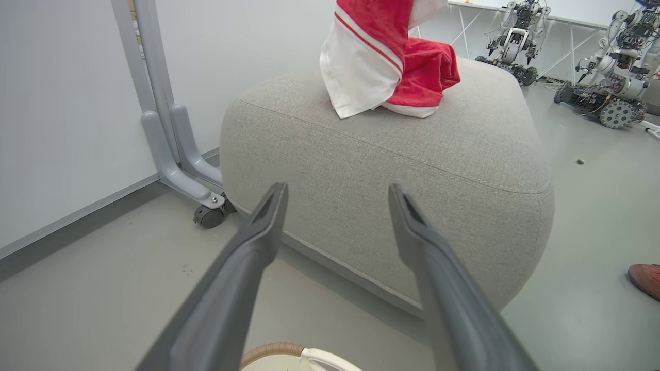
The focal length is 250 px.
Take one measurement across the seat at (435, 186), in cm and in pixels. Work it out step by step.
Physical size: about 51.4 cm
Edges: (233, 203), (550, 178)
Size in pixels = sqrt((550 - 233)^2 + (203 - 178)^2) = 318 px
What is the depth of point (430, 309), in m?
0.068
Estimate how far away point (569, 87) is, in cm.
196.1
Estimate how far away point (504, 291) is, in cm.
31.3
